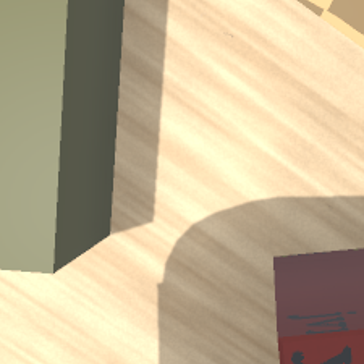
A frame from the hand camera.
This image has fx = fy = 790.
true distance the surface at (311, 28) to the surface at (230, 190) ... 5 cm
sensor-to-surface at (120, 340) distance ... 23 cm
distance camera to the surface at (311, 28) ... 22 cm
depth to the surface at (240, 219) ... 23 cm
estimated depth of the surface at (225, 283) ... 23 cm
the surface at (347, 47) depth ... 22 cm
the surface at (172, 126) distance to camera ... 23 cm
